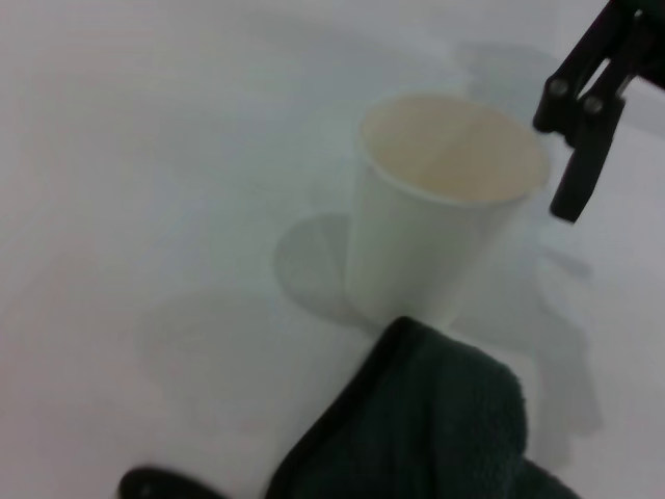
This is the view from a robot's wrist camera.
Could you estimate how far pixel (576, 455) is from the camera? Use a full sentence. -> The distance between the lens and pixel (576, 455) is 9.4 in.
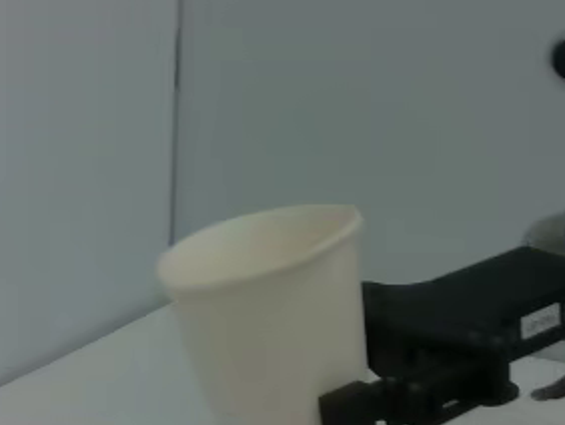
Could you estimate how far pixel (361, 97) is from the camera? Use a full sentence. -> The distance between the lens and pixel (361, 97) is 36.7 in.
